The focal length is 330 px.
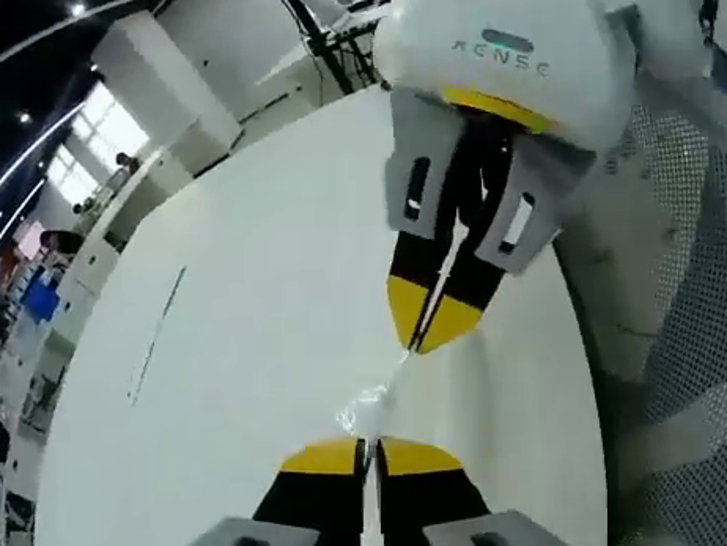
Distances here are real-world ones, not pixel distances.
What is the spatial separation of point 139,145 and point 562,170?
5.699m

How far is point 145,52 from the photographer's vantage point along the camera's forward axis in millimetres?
2965

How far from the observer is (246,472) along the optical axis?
255 mm

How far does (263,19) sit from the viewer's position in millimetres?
3211

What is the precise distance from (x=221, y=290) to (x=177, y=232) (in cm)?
39.9

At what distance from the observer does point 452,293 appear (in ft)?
0.478

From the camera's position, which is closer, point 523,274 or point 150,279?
point 523,274

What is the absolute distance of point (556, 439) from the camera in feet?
0.555

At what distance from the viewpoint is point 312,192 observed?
1.643ft

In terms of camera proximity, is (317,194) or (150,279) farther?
(150,279)

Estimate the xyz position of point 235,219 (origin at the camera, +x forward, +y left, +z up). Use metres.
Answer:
(0.586, 0.241, 0.102)

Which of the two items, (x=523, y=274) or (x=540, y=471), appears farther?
(x=523, y=274)

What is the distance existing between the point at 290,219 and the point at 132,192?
290.5 cm

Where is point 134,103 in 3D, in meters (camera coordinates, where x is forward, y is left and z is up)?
(3.480, 3.303, 2.494)

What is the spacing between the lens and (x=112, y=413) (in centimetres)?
42.4

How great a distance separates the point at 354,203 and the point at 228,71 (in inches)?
187.92

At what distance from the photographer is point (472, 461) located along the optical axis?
187 mm
